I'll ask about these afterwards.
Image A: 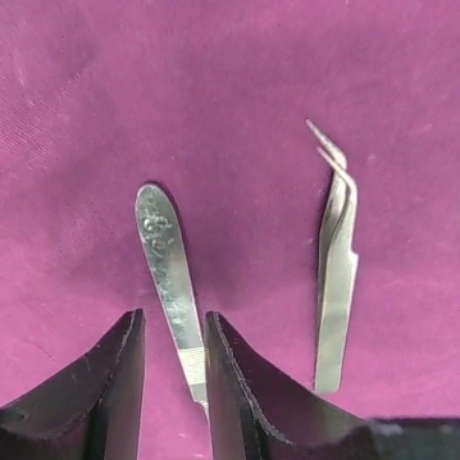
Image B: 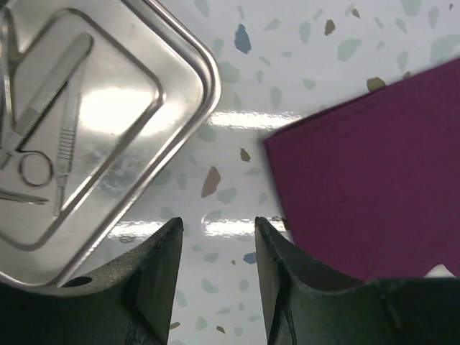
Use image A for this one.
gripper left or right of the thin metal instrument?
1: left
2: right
1
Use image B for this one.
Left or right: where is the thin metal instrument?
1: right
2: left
2
